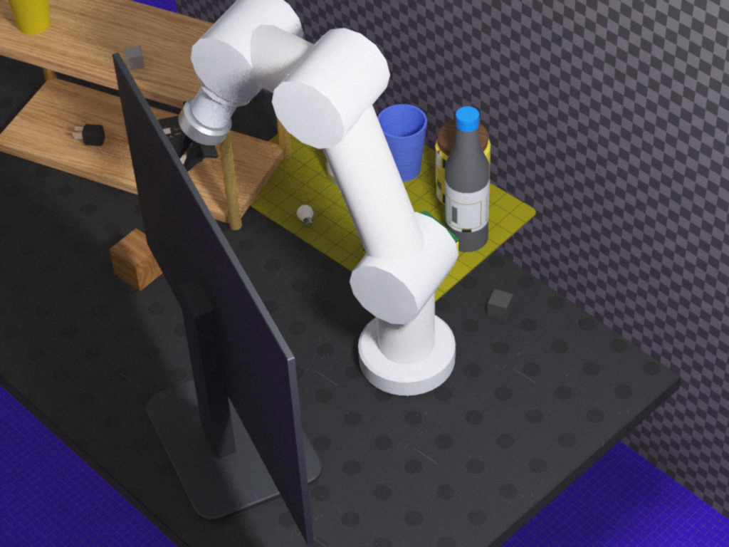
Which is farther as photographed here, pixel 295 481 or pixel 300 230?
pixel 300 230

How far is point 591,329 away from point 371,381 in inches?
12.07

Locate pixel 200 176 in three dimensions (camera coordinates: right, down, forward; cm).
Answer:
(-23.8, -14.1, 258.2)

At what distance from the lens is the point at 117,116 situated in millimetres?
2676

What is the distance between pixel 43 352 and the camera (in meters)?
2.387

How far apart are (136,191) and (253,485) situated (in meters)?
0.562

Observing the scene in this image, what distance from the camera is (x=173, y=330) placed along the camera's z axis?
240.5 cm

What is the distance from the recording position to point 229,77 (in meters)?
2.151

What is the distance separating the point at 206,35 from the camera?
2.129 m

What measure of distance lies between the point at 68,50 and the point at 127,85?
0.413 m

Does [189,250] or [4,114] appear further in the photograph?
[4,114]

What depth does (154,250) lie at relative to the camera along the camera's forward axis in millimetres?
2314

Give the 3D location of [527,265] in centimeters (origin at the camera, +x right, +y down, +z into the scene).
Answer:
(28.7, -1.4, 313.1)

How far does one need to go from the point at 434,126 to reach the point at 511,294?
77.6cm

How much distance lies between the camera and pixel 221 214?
2.530 metres

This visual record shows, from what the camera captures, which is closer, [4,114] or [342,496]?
[342,496]

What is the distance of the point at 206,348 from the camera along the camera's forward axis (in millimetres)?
2090
